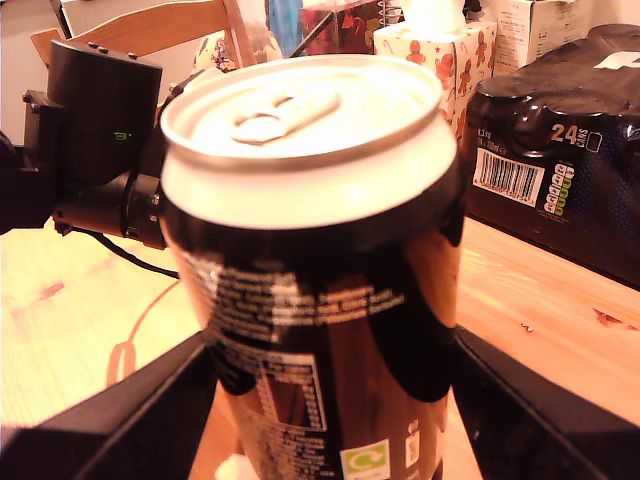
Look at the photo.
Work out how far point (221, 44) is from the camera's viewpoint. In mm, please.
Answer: 1028 mm
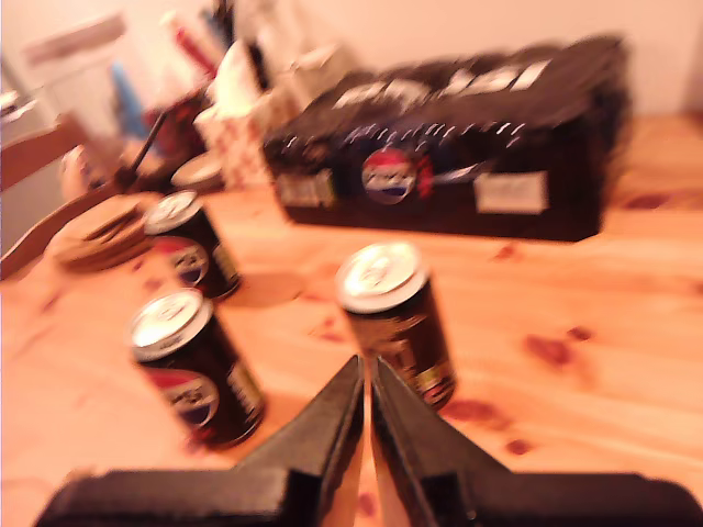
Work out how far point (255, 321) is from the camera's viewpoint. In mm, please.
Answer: 506 mm
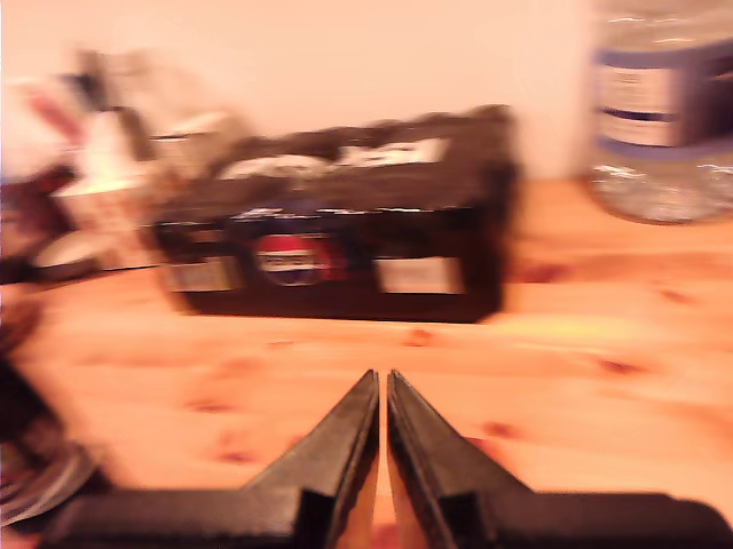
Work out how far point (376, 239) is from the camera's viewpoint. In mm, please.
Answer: 454 mm
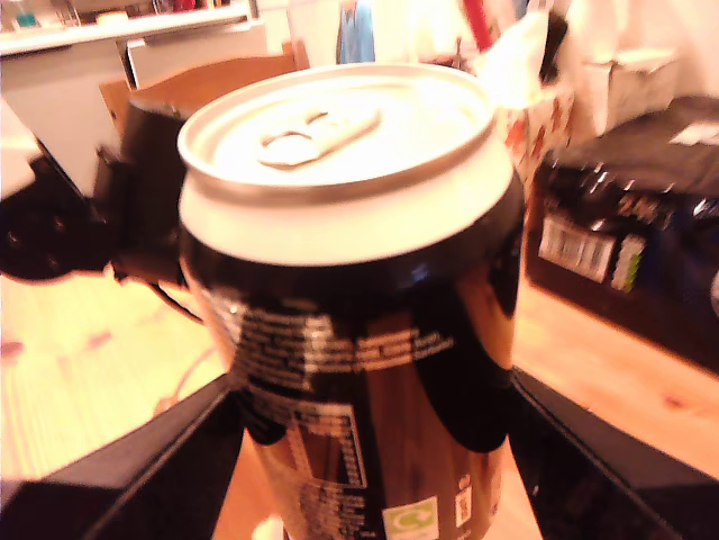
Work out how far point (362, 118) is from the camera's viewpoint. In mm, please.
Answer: 87 mm
